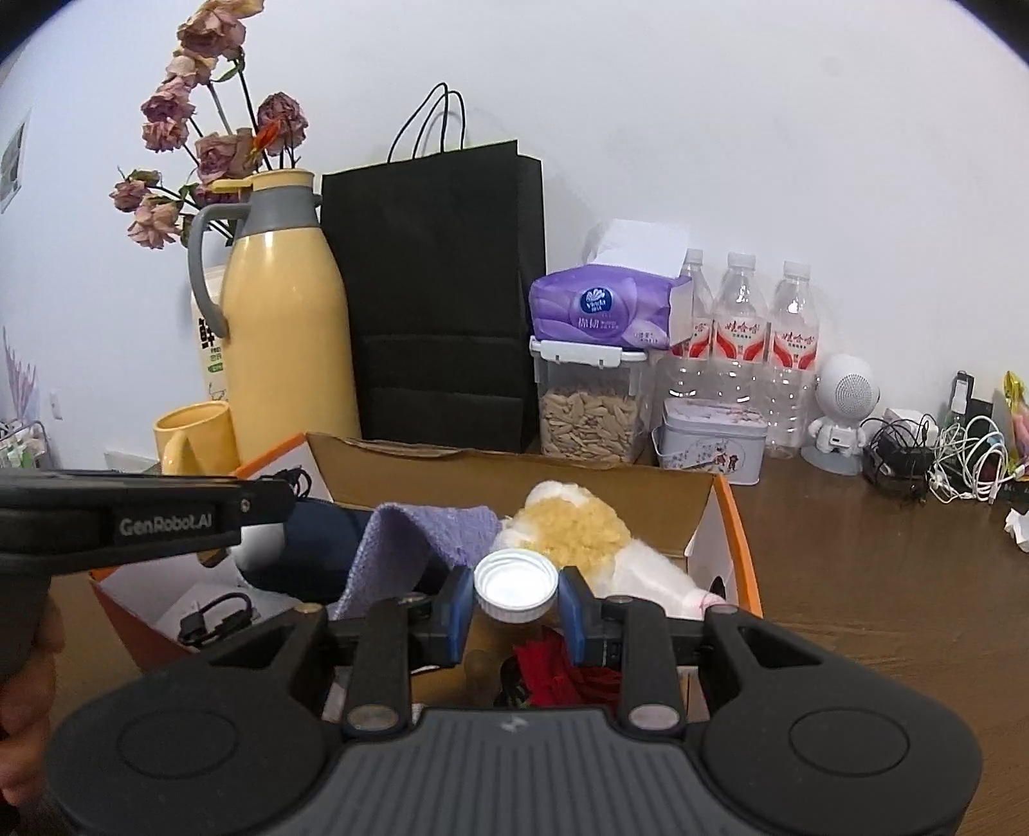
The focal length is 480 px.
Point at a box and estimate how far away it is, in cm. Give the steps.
Pixel: (595, 390)
Opposite edges: (539, 397), (649, 408)
Size in pixels = √((649 - 539)² + (408 - 397)²) = 111 px
True size ≈ 10.9 cm
Depth = focal length · true size / size in pixels = 480 · 10.9 / 111 = 47.1 cm
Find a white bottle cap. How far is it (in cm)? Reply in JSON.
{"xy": [516, 582], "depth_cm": 14.6}
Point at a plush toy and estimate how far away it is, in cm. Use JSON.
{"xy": [563, 521], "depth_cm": 19.7}
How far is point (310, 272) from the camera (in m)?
0.389
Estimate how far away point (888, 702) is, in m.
0.048
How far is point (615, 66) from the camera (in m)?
0.407
